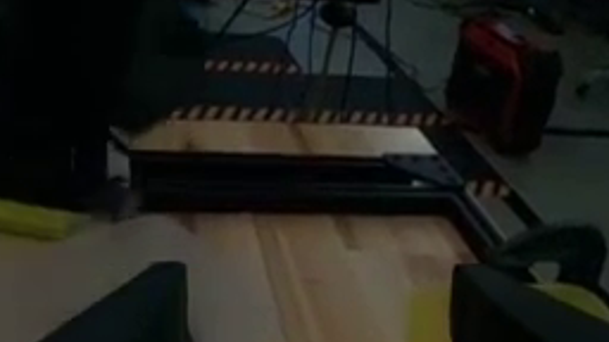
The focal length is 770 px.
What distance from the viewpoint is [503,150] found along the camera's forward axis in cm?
285.4

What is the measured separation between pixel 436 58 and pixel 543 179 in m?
1.006

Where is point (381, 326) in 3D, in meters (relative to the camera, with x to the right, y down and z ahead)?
(0.053, 0.108, 0.543)

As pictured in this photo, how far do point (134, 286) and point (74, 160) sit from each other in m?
0.399

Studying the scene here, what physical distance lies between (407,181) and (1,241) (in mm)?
358

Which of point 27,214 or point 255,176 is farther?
point 255,176

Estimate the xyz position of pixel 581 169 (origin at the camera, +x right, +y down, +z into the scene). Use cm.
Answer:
(98.0, -0.5, 282.1)

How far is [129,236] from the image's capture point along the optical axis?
591 millimetres

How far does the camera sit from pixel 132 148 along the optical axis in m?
0.710

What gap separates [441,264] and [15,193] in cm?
34.2

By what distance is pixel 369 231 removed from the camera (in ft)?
2.145

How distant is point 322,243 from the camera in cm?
62.7

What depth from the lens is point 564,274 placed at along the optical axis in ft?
2.049

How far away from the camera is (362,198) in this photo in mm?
676

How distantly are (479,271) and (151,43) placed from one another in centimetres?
33.5

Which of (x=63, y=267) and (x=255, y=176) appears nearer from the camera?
(x=63, y=267)

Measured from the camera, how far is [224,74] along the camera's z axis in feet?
10.252

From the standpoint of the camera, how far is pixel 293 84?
10.235ft

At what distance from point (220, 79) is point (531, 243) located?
254.0 cm

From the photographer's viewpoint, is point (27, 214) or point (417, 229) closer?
point (27, 214)

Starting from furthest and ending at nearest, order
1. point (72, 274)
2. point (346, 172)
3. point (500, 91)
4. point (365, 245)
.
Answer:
point (500, 91)
point (346, 172)
point (365, 245)
point (72, 274)

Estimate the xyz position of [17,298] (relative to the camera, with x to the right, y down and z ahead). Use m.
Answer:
(-0.193, 0.086, 0.508)

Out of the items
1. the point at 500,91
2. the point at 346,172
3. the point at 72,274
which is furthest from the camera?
the point at 500,91
